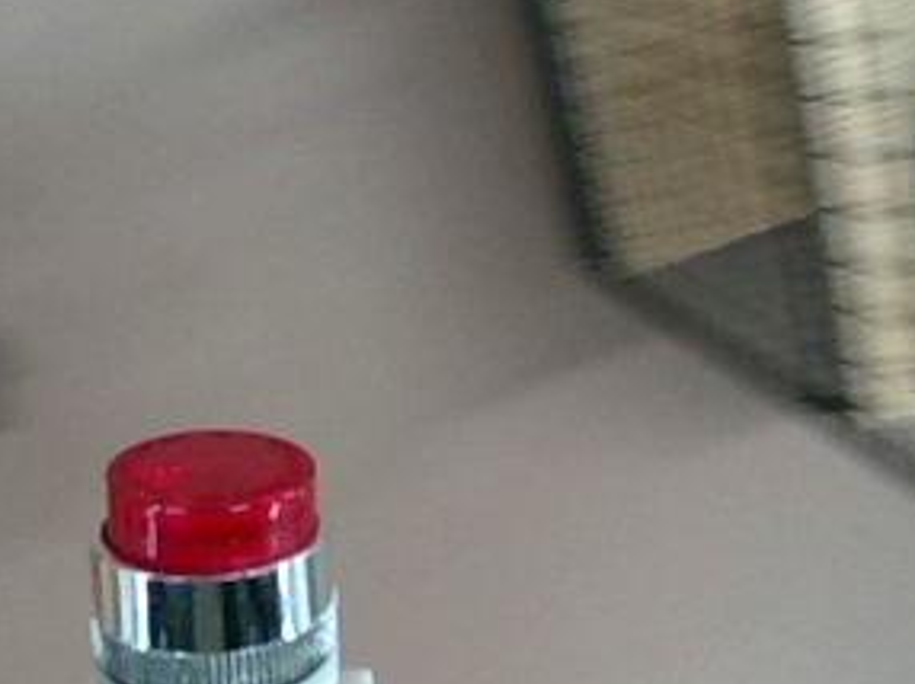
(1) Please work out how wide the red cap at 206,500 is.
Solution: Approximately 2.2cm.
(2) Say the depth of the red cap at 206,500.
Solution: I'd say 13.3cm.
